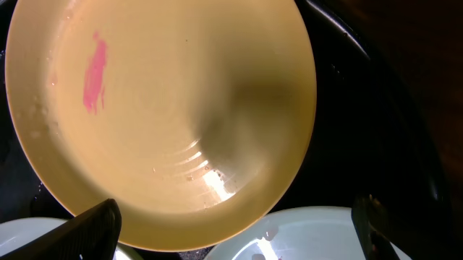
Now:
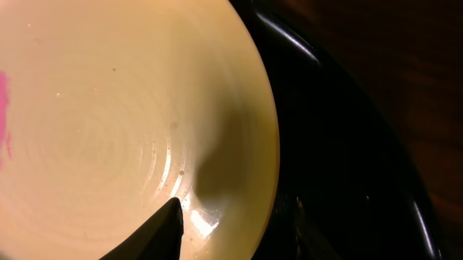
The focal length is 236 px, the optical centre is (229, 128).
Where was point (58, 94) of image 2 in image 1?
[139, 59]
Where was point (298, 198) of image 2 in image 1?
[327, 151]
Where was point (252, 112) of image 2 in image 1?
[295, 73]
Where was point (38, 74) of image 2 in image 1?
[125, 44]
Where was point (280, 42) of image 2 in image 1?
[319, 20]
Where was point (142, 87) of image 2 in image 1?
[205, 55]
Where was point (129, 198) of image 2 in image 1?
[189, 144]
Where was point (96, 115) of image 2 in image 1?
[167, 76]
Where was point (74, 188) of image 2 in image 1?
[146, 134]
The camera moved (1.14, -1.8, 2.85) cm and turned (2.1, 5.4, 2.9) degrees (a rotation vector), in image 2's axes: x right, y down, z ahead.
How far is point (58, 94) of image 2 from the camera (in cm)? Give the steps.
Match in image 1: (139, 59)
Lens distortion: small
Corrected for the turn = (139, 59) rotated by (-2.1, -5.4, -2.9) degrees = (110, 71)
Shift in x = 110 - 58 = 52 px
Pixels from centre = 110 - 229 = -119 px
Depth = (focal length · move right - pixels from centre · move ahead) / shift = (236 · 1.14 - (-119) · 2.85) / 52 = (269.04 - (-339.15)) / 52 = 608.19 / 52 = 11.7 cm
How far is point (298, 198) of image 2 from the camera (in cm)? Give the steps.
Match in image 1: (327, 151)
Lens distortion: small
Corrected for the turn = (327, 151) rotated by (-2.1, -5.4, -2.9) degrees = (303, 155)
Shift in y = 155 - 198 = -43 px
Pixels from centre = 155 - 128 = 27 px
Depth = (focal length · move down - pixels from centre · move ahead) / shift = (236 · (-1.8) - 27 · 2.85) / (-43) = (-424.8 - 76.95) / (-43) = -501.75 / (-43) = 11.7 cm
